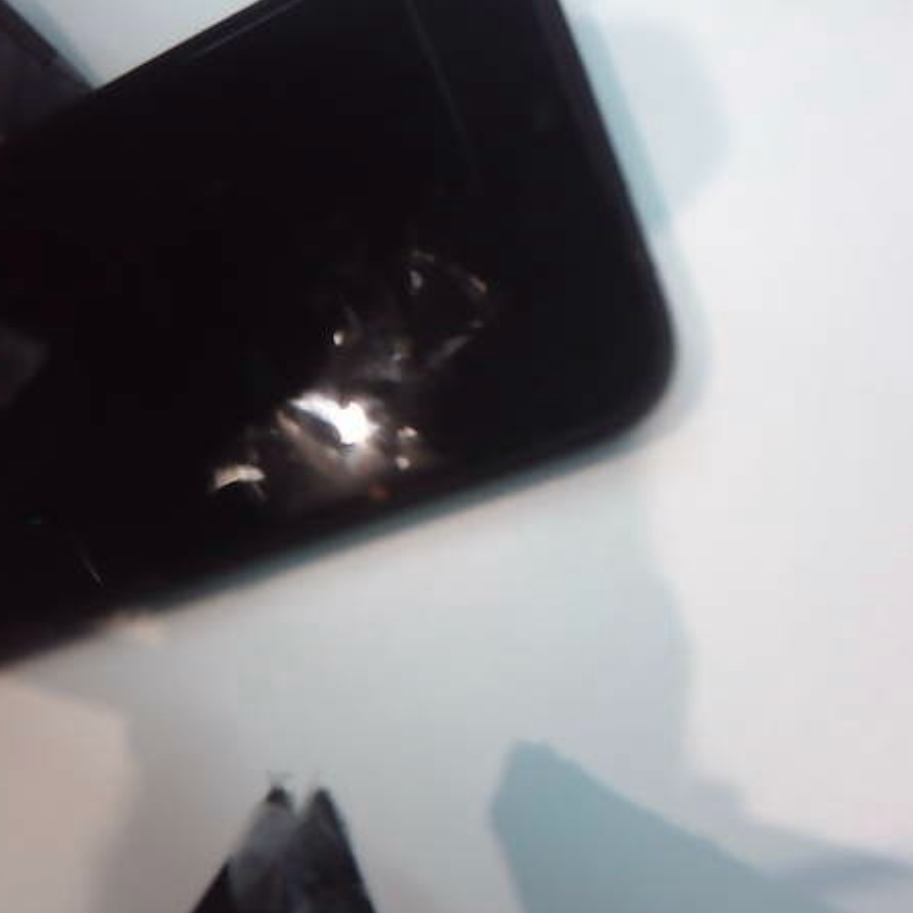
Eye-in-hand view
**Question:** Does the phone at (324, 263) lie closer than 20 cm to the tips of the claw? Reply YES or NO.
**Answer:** YES

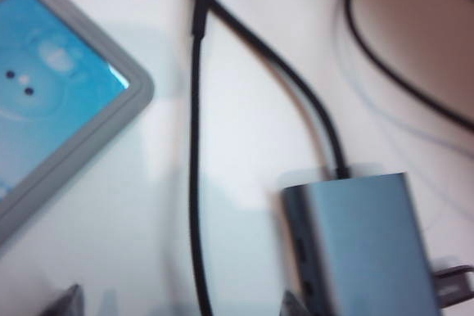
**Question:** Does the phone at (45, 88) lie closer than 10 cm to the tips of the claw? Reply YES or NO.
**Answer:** YES

